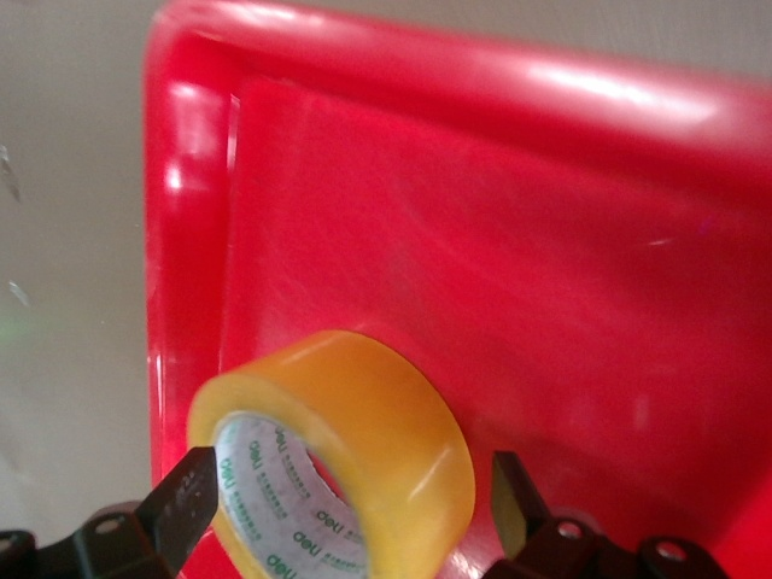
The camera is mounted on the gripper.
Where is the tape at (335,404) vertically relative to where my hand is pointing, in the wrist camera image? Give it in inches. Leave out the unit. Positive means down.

-0.9

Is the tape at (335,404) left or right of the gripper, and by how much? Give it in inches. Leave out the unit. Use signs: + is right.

-0.3

